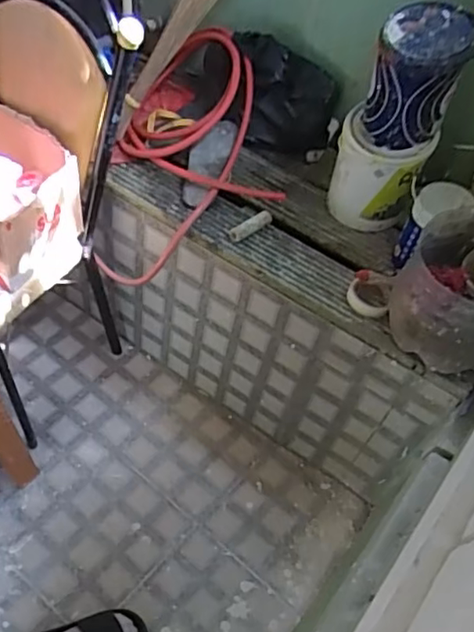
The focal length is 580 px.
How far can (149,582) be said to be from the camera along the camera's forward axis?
1.30 m

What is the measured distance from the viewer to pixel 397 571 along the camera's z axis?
65.4cm

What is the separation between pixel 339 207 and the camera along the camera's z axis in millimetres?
1337

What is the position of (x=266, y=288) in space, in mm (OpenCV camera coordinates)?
(56, -48, 1262)

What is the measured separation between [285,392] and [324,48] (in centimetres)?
72.3

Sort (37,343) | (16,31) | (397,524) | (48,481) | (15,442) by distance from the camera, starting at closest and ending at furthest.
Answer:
1. (397,524)
2. (16,31)
3. (15,442)
4. (48,481)
5. (37,343)

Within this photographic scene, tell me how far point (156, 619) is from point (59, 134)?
1064 millimetres

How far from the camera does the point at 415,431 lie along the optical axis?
1240 mm

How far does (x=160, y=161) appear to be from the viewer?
137.1 centimetres

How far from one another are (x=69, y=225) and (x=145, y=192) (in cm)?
19.7

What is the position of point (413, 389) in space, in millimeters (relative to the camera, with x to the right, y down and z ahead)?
(338, 150, 1180)

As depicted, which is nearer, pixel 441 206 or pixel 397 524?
pixel 397 524

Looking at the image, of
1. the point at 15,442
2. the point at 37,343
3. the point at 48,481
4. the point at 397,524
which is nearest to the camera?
the point at 397,524

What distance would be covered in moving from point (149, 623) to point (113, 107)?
3.539ft

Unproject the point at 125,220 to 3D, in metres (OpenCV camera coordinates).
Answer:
(-0.260, -0.209, 1.387)

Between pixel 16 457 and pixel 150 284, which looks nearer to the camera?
pixel 16 457

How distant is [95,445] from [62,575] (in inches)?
13.98

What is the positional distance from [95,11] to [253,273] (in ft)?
1.95

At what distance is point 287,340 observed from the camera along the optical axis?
1.31m

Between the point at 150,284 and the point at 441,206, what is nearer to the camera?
the point at 441,206

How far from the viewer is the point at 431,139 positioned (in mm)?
1200

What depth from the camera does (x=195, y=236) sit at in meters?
1.31

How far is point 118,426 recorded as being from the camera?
5.099 feet
